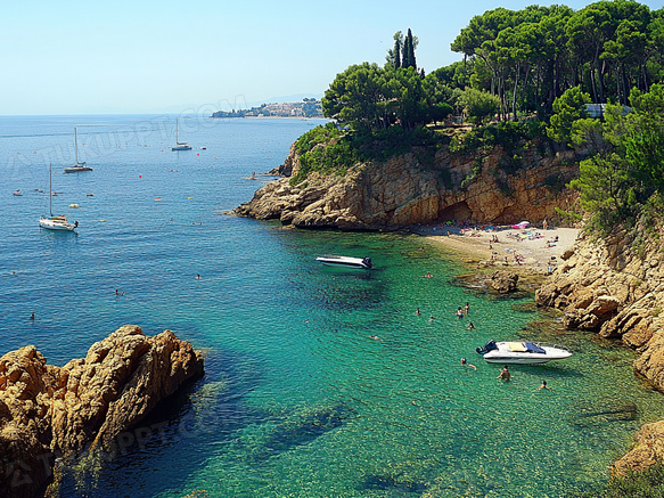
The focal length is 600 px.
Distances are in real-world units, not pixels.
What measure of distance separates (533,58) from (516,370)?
158 ft

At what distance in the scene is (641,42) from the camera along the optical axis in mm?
65634

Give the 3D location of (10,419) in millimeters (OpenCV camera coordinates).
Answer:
(-13964, 7430, 25362)

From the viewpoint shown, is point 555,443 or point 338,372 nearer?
point 555,443

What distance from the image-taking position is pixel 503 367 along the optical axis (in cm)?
3560

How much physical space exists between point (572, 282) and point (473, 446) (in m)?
22.4

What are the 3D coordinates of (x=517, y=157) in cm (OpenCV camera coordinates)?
(2132, -1049, 7000)

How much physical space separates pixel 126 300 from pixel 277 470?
2621 cm

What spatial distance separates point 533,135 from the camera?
70.5 meters

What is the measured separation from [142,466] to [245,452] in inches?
177

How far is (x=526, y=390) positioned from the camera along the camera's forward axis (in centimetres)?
3318

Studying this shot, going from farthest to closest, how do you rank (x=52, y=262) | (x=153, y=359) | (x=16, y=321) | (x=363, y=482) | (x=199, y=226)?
(x=199, y=226)
(x=52, y=262)
(x=16, y=321)
(x=153, y=359)
(x=363, y=482)

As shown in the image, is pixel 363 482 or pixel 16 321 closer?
pixel 363 482

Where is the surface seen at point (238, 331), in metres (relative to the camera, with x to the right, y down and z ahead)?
(-6.54, 5.73, 41.54)

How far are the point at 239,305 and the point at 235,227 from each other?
1160 inches

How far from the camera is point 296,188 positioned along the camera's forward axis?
7824 cm

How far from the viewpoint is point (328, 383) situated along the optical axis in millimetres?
33812

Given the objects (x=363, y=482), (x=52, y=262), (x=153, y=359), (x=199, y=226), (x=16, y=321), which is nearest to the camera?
(x=363, y=482)

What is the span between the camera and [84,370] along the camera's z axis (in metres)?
29.9

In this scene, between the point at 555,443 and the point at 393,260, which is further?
the point at 393,260

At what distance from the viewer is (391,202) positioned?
72.1 m

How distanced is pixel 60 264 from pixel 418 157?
4207 cm

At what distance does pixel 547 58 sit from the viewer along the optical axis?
7253 cm
